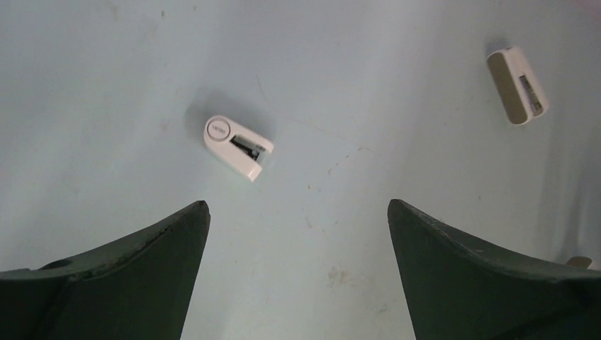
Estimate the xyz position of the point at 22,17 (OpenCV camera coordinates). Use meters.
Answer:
(-0.245, -0.134, 0.265)

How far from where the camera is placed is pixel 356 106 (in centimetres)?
35.3

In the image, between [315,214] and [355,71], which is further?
[355,71]

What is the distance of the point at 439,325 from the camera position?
3.75 inches

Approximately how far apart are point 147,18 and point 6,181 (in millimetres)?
189

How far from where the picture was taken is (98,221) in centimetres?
26.2

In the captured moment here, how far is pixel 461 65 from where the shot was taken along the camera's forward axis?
409 millimetres

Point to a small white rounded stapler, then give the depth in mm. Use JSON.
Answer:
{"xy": [237, 147], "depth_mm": 285}

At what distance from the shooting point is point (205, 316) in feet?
0.913

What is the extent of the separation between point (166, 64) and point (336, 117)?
0.603ft

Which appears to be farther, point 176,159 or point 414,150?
point 414,150

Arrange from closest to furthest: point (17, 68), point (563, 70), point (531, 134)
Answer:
point (17, 68) < point (531, 134) < point (563, 70)

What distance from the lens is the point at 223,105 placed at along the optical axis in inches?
12.09

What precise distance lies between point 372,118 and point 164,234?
0.977 ft

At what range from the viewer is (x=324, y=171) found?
33.1cm

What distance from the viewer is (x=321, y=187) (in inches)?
12.90

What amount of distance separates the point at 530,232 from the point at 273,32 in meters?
0.422

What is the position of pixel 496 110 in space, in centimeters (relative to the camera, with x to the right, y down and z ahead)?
(26.8, -8.4, 41.8)
